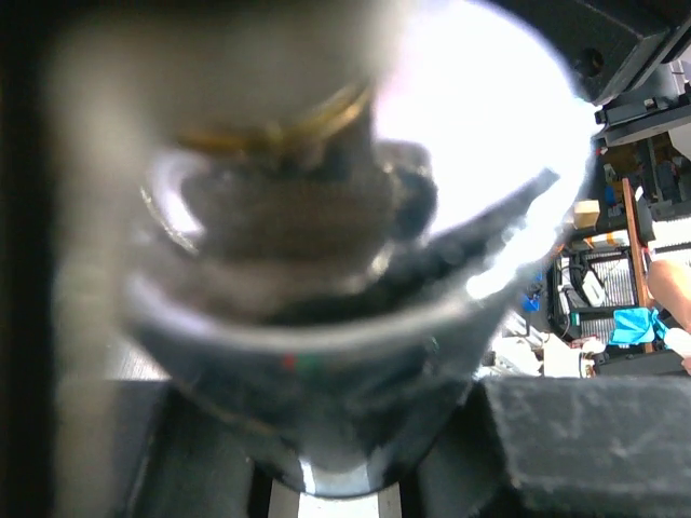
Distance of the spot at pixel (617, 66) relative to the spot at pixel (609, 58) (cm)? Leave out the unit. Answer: 0.3
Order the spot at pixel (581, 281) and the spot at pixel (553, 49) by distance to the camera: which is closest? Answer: spot at pixel (553, 49)
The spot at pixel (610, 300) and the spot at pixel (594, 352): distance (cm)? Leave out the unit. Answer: 279.5
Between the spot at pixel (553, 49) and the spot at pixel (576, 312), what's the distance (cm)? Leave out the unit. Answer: 392.8
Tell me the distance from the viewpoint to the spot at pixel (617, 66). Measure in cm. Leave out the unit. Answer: 11.0
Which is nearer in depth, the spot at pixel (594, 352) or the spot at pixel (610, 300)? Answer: spot at pixel (594, 352)
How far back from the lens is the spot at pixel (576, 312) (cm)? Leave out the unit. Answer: 353.4
